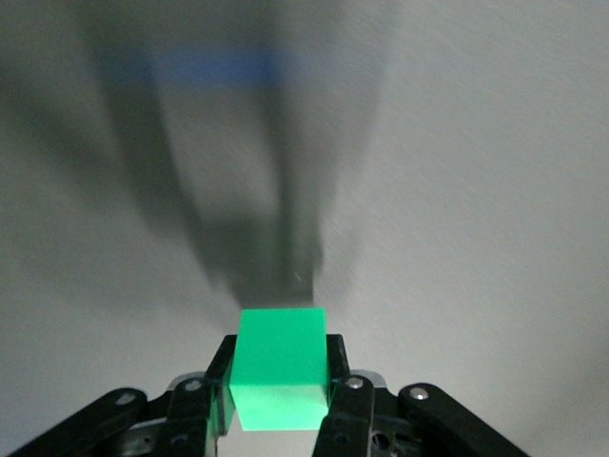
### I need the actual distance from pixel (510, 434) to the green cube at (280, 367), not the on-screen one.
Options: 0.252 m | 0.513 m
0.252 m

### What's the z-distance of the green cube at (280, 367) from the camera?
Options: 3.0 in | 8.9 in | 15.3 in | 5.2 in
5.2 in

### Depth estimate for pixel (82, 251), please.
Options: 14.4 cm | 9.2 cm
14.4 cm

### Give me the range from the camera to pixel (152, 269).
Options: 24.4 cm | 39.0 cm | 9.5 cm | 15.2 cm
15.2 cm

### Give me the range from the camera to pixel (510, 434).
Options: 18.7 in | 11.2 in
11.2 in

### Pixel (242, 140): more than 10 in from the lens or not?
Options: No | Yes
No

